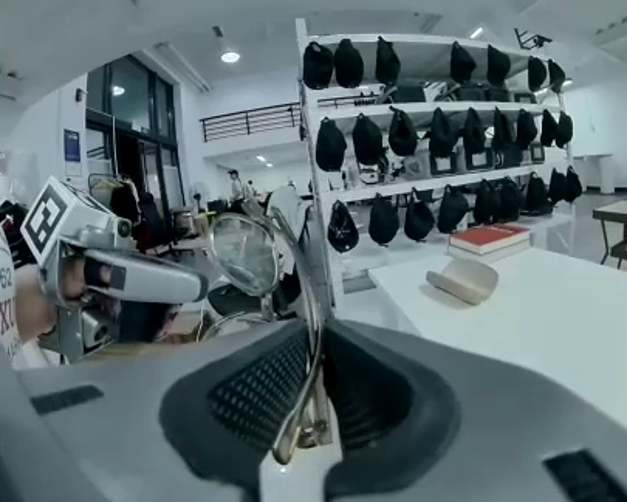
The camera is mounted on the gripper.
Any idea how far the point at <449, 127> is from the red book at <491, 237>? (in inches)
Answer: 25.3 inches
i need the depth for the point at <403, 51>
(in inches)
Answer: 39.2 inches
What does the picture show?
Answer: A gripper holds a pair of glasses by one arm near a white table with a red book on it, with shelves of hanging black items behind, in a large bright room.
Guess how far the red book at <491, 237> is from the lens. (in inches)
Answer: 26.0 inches
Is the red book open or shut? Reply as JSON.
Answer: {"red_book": "shut"}
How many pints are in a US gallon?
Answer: There are 8 US pints in a US gallon.
